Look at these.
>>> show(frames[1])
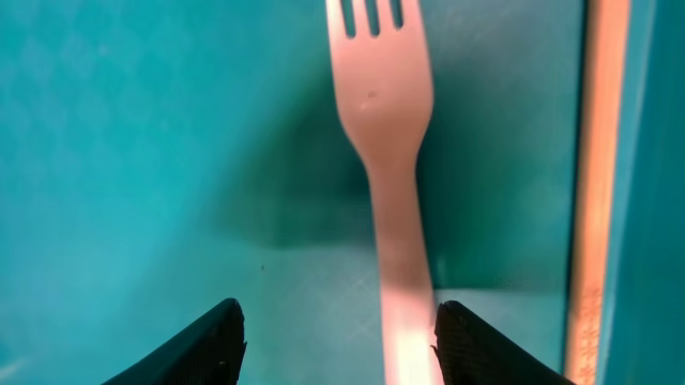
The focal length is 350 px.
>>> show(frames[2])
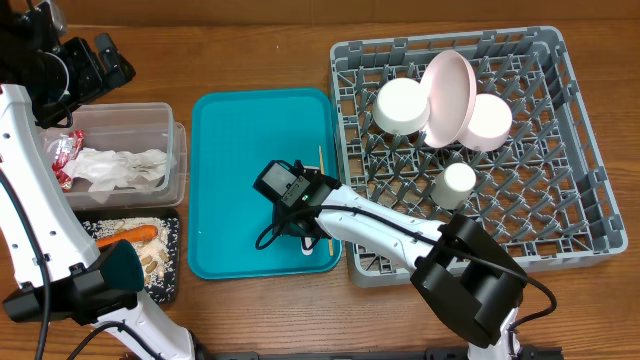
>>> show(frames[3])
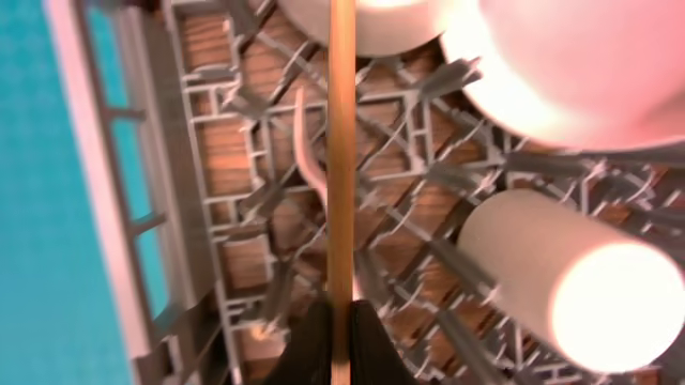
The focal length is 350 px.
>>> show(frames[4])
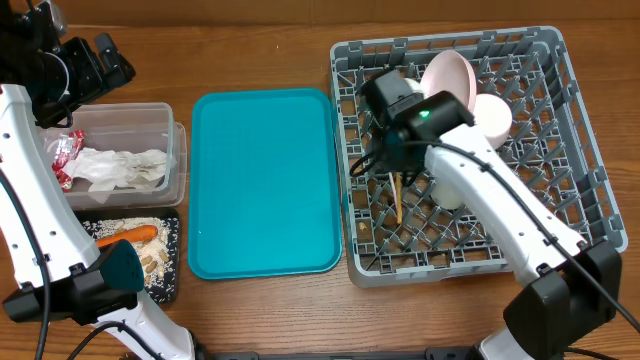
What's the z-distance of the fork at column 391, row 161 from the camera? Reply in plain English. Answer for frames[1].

It's roughly 10.0 centimetres from the lens.

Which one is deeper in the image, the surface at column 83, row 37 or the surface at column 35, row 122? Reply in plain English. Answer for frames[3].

The surface at column 35, row 122.

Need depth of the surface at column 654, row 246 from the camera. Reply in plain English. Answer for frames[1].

I'd say 9.2 centimetres.

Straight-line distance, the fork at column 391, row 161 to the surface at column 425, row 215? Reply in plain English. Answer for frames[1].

Estimated: 2.0 centimetres.

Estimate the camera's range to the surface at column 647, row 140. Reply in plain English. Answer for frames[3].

It's about 13.4 centimetres away.

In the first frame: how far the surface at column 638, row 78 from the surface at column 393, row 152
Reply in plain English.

Around 6.3 centimetres, point to point.

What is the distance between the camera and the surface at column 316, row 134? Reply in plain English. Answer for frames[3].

Depth: 22.5 centimetres.

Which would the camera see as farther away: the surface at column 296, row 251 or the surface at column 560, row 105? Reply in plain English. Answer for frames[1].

The surface at column 296, row 251 is farther.

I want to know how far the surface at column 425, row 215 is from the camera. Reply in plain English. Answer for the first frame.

Roughly 10.5 centimetres.

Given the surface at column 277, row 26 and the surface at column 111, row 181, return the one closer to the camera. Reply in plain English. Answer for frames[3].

It looks like the surface at column 111, row 181 is nearer.

